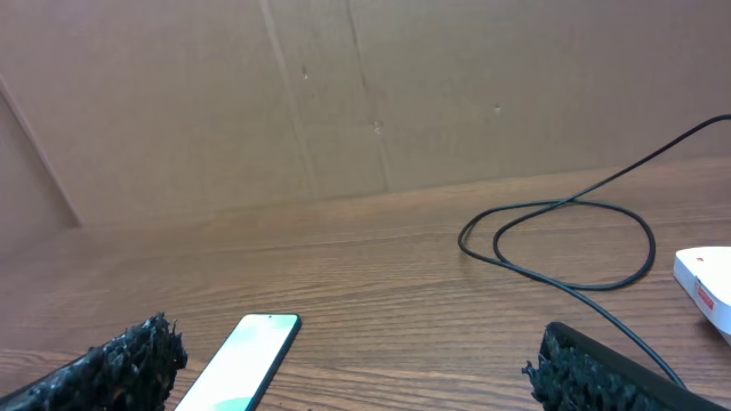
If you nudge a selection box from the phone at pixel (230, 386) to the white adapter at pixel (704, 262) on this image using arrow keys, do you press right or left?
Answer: right
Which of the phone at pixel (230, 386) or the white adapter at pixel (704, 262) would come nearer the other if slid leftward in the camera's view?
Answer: the white adapter
